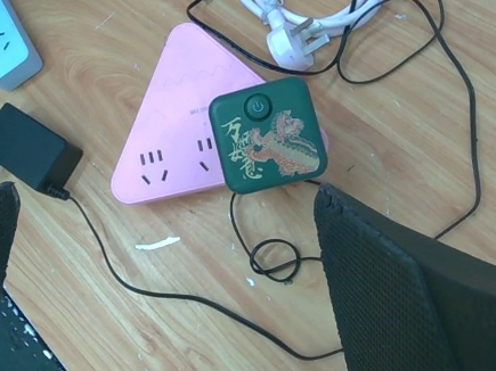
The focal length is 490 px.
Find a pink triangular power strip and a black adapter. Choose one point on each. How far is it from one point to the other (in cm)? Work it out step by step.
Pink triangular power strip: pixel (167, 166), depth ≈ 33.8 cm
Black adapter: pixel (19, 143), depth ≈ 37.7 cm
Offset in the image plane ≈ 11.5 cm
Depth offset = 37.7 − 33.8 = 3.9 cm
Straight-line distance = √(offset in the image plane² + depth offset²) = √(11.5² + 3.9²) = 12.1 cm
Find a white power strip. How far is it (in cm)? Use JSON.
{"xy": [6, 55], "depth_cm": 40.9}
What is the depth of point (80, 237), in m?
0.376
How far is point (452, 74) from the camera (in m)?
0.336
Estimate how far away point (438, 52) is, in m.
0.343
